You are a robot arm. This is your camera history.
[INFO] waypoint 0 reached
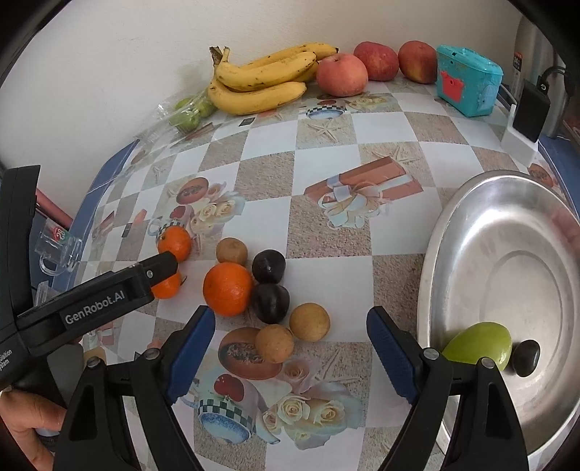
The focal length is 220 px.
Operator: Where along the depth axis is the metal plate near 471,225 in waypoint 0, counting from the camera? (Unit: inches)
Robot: 5.1 in
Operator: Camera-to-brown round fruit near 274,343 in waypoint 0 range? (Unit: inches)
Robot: 5.1 in
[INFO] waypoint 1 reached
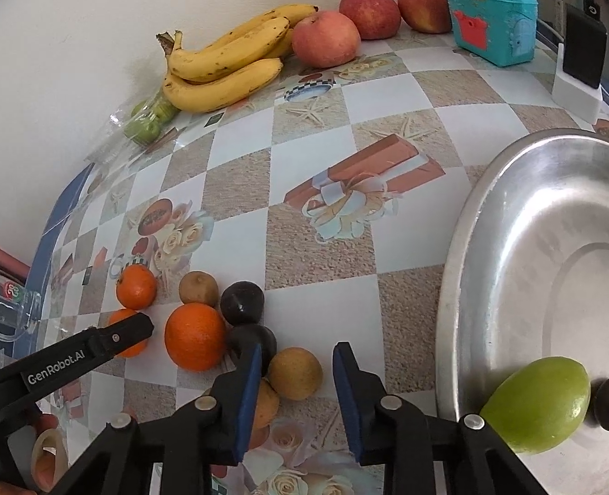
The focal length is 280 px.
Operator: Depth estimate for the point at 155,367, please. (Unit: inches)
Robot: 6.8 in
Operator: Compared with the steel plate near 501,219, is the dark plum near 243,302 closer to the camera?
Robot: no
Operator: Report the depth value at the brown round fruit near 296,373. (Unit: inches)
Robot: 4.6 in
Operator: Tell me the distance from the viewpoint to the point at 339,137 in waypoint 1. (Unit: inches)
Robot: 8.0 in
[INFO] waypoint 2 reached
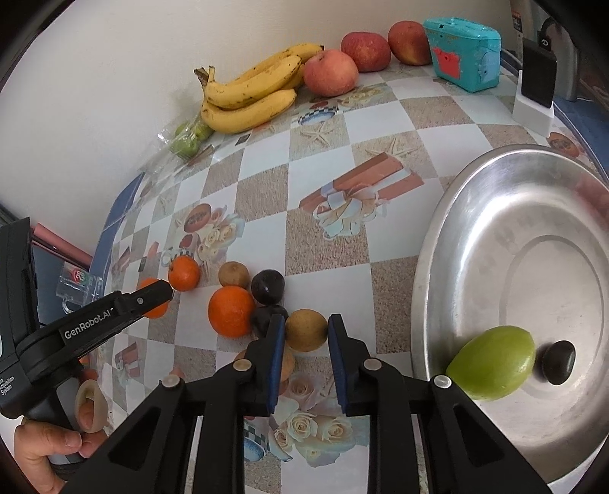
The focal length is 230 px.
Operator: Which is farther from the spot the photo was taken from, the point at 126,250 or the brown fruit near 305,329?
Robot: the point at 126,250
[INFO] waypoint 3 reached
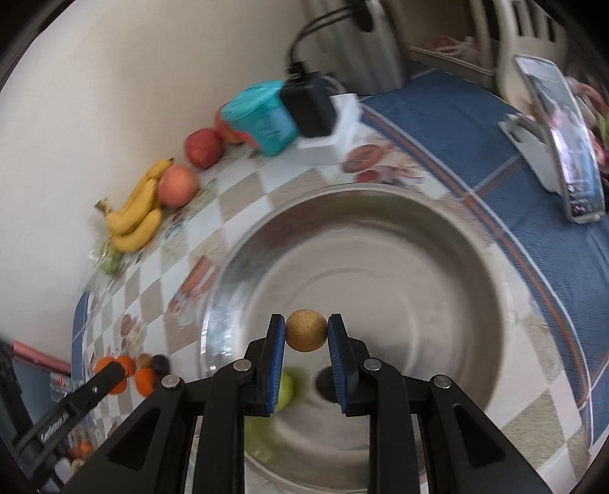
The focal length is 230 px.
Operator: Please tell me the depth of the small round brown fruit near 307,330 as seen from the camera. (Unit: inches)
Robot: 4.9 in
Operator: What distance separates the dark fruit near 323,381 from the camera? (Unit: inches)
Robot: 5.7 in
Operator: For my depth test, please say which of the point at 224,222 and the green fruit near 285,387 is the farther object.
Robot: the point at 224,222
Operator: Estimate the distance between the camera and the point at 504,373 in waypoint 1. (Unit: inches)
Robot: 3.8 in
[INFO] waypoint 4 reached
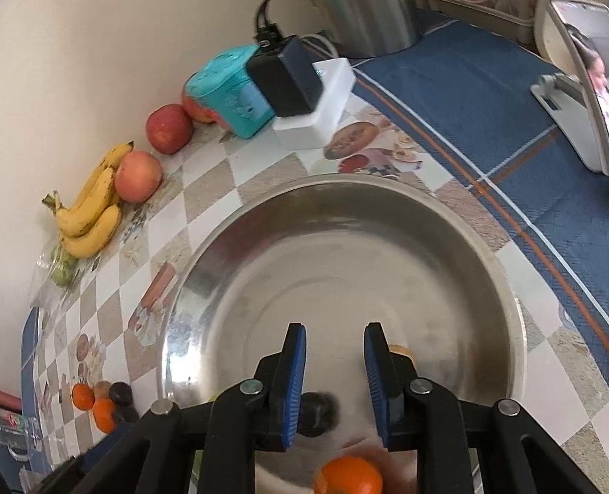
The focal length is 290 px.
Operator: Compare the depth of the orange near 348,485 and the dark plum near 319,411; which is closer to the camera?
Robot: the orange
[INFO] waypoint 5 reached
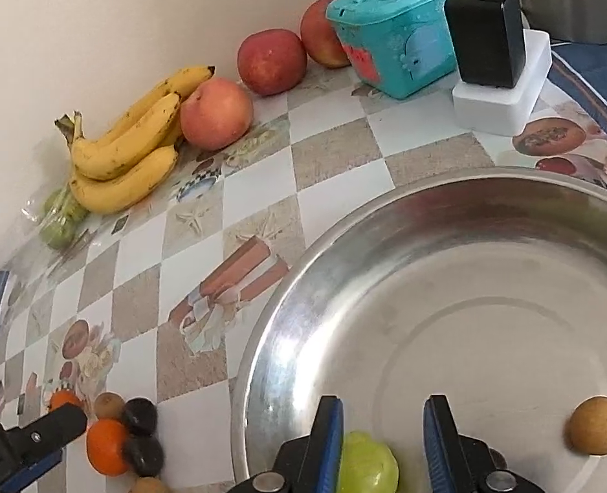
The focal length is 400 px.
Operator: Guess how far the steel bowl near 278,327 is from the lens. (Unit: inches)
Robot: 8.0 in
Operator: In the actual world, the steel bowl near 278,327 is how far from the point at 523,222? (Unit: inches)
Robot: 5.6 in
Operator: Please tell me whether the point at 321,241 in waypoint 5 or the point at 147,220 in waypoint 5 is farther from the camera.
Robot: the point at 147,220 in waypoint 5
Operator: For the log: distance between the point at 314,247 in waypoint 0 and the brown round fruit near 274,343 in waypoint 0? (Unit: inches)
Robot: 3.2 in
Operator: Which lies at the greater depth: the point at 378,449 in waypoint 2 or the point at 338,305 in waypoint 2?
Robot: the point at 338,305 in waypoint 2
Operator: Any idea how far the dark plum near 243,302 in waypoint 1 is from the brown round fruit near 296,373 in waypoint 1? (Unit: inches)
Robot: 1.9 in
